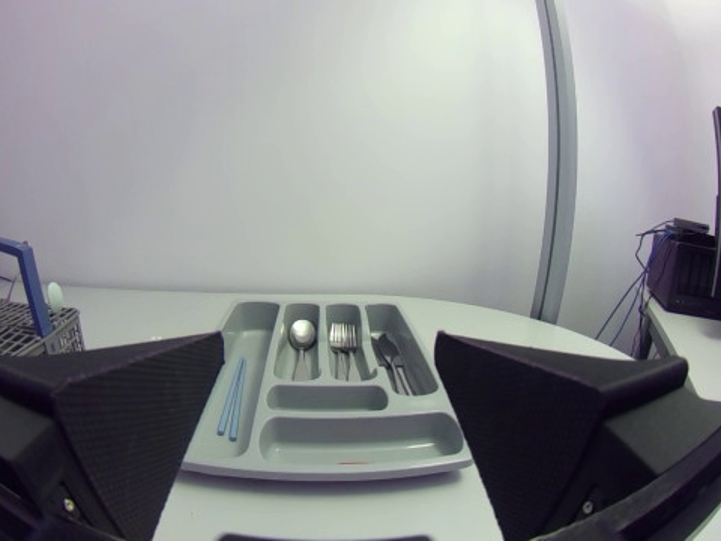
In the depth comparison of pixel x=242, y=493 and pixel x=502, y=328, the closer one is pixel x=242, y=493.
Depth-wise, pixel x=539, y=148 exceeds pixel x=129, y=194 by 174 mm.
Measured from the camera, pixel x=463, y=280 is 890 mm away.
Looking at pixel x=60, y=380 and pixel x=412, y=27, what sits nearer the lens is pixel x=60, y=380.
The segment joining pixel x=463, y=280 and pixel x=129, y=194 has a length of 879 mm.
